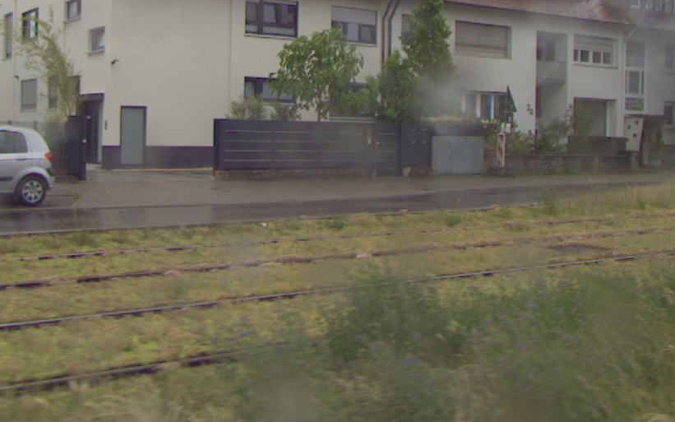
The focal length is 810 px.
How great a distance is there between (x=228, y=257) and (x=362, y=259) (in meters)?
1.52

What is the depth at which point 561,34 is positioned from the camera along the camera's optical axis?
38369 millimetres

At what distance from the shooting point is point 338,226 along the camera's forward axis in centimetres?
1245

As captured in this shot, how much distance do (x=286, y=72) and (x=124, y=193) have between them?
10.1 metres

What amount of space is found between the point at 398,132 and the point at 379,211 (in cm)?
1276

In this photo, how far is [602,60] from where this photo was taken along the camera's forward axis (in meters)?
40.2

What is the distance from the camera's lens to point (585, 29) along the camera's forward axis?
130ft

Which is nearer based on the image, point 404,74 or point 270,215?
point 270,215

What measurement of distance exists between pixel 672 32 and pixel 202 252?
39869 mm

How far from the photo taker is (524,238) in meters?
11.7

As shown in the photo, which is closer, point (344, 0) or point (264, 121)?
point (264, 121)

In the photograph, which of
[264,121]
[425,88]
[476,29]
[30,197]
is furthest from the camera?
[476,29]

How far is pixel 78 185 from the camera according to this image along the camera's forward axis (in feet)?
56.4

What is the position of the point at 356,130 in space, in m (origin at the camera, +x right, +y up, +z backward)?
(0.55, 2.38, -25.20)

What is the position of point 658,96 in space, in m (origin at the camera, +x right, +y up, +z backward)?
(15.95, 5.65, -43.33)

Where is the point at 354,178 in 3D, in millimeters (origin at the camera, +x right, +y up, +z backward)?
(435, 843, -22480)

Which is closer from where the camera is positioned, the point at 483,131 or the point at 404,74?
the point at 404,74

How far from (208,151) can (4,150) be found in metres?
13.2

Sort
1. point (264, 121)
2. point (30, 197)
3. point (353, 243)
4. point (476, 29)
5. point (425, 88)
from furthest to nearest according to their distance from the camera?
point (476, 29)
point (425, 88)
point (264, 121)
point (30, 197)
point (353, 243)

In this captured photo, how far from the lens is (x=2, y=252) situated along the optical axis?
887 cm

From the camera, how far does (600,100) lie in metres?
41.2

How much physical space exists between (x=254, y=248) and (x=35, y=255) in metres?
2.66

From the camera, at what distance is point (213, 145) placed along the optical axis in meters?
22.4
